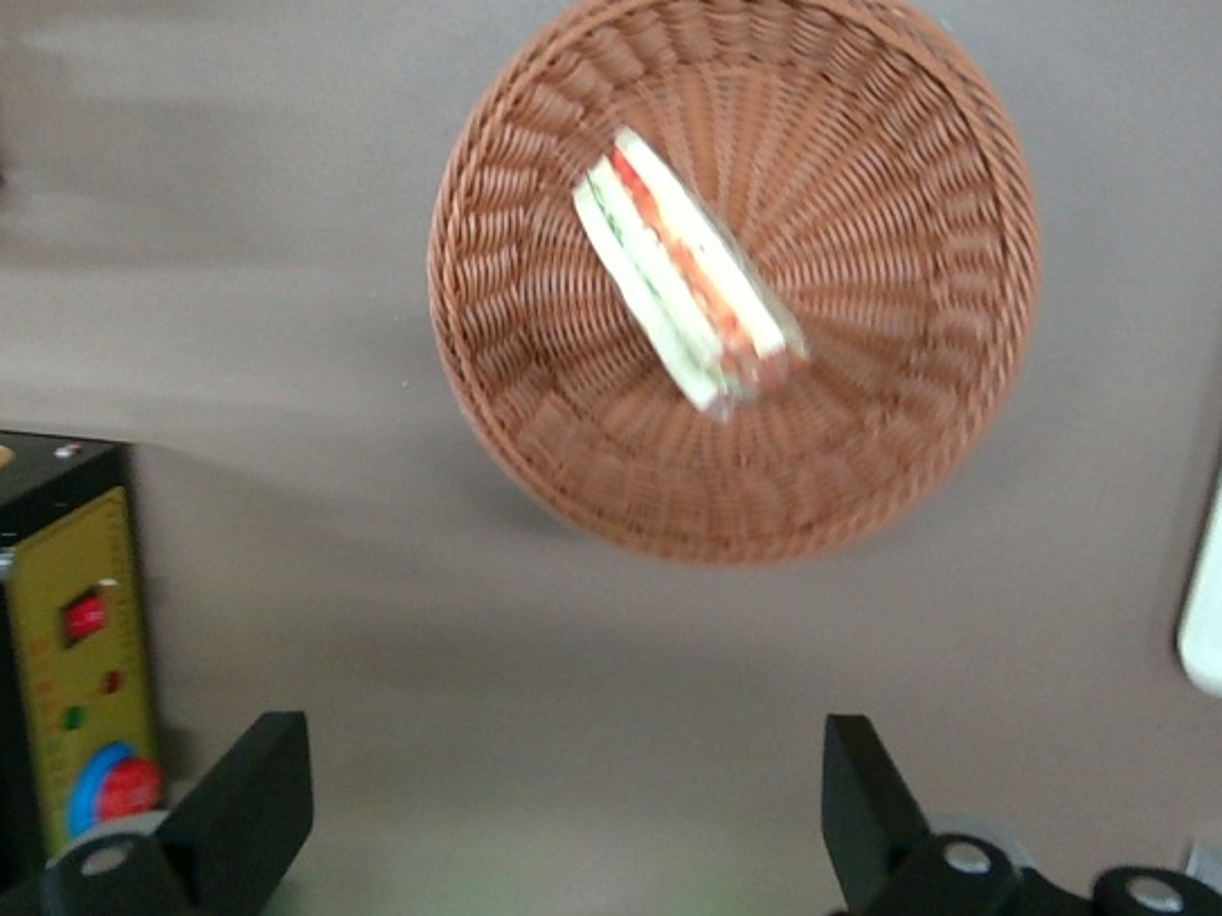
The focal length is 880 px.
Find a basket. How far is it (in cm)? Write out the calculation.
Position in the image: (903, 412)
Endpoints: (428, 261), (1036, 261)
Apparent size = 1036 − 428 = 608 px
True size ≈ 29.0 cm
Depth = focal length × true size / apparent size = 880 × 29.0 / 608 = 42.0 cm
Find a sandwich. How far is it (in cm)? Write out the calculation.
Position in the image: (678, 300)
Endpoints: (628, 308), (726, 232)
Apparent size = √((726 − 628)² + (308 − 232)²) = 124 px
True size ≈ 5.5 cm
Depth = focal length × true size / apparent size = 880 × 5.5 / 124 = 39.0 cm
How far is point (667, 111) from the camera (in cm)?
43.9
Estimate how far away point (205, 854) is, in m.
0.11
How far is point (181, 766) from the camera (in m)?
0.60
